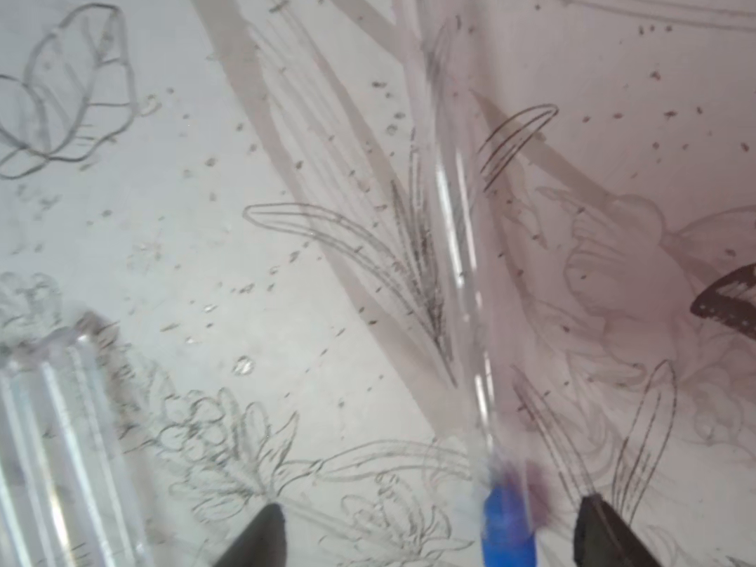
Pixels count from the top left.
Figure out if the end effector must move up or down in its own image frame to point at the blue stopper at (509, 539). Down.
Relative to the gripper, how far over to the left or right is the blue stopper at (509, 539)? Right 0.9 inches.
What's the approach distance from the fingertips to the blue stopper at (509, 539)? 1.2 inches.
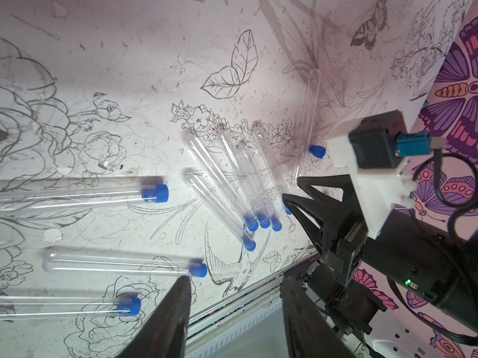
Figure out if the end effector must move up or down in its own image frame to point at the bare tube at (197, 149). Up.
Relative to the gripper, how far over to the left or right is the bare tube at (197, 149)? Left 1.5 inches.
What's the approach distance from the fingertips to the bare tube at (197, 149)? 4.6 inches.
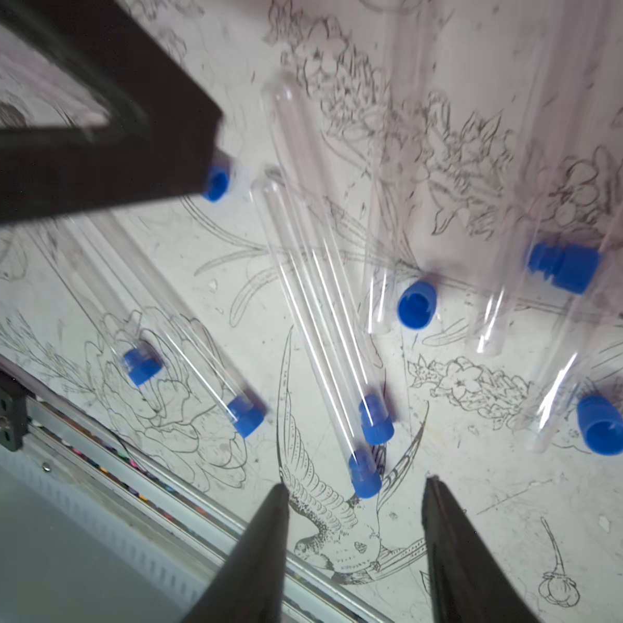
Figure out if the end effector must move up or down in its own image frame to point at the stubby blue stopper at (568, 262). Up.
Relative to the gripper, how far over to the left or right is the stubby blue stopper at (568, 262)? Right 2.9 inches.
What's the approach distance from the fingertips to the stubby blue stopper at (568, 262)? 2.2 inches.
